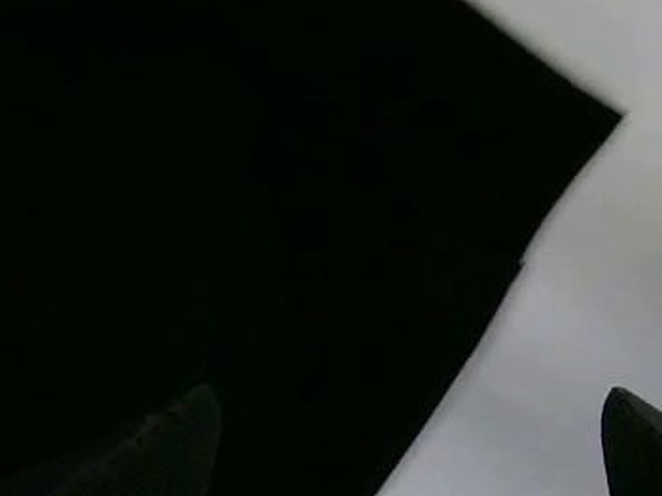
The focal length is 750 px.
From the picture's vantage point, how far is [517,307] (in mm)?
267

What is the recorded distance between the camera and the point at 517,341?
26.8 centimetres

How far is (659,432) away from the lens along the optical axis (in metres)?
0.107

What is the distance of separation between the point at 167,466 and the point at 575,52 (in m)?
0.204

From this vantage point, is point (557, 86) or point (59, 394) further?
point (59, 394)

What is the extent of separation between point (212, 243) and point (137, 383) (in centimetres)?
5.9

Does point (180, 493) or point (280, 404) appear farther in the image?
point (280, 404)

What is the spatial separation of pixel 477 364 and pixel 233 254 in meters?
0.097

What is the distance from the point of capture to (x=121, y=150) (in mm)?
269

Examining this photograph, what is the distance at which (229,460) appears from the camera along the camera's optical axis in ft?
0.920

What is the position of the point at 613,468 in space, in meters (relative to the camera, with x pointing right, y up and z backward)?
(0.052, -0.041, -0.129)

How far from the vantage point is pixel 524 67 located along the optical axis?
25.8 cm

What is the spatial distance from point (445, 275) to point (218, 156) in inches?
3.52

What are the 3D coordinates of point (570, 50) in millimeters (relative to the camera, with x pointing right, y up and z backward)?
(84, 69, -257)

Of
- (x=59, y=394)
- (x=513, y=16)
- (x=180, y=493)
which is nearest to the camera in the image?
(x=180, y=493)

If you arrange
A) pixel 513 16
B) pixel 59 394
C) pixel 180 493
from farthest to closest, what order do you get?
1. pixel 59 394
2. pixel 513 16
3. pixel 180 493

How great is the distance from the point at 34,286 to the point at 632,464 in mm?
224

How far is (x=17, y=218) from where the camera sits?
0.899 ft

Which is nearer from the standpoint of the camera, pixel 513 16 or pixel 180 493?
pixel 180 493

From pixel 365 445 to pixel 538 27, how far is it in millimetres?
164

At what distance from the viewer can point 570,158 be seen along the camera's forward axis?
260mm

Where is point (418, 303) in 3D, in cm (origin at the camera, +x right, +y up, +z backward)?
(3.2, -2.0, -26.9)

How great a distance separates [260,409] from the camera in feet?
0.909
